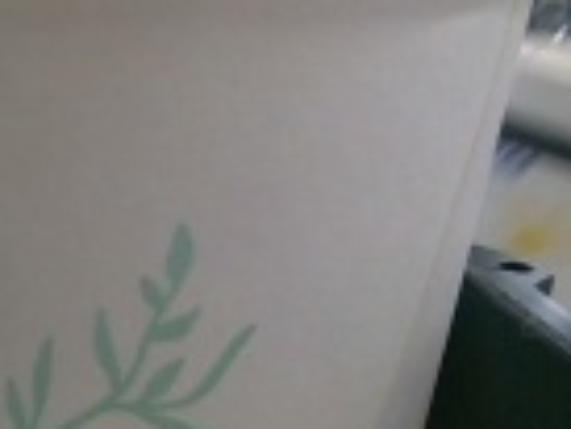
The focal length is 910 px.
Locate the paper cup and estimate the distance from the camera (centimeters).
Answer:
[147, 356], 6.1 centimeters

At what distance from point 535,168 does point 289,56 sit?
0.535 ft

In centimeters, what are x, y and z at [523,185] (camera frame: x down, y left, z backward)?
(-0.6, -4.9, -21.5)

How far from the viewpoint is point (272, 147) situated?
60 mm

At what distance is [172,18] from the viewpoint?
0.179 ft

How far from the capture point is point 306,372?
0.219ft

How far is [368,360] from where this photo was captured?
0.071m

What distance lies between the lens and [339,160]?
0.062 m

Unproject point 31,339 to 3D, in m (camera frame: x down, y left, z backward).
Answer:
(0.009, 0.017, -0.060)

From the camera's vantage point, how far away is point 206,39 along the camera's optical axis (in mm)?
56

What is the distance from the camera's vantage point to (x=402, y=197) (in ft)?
0.222

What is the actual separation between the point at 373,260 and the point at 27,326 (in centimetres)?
2.5

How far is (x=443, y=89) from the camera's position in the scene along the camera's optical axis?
66mm
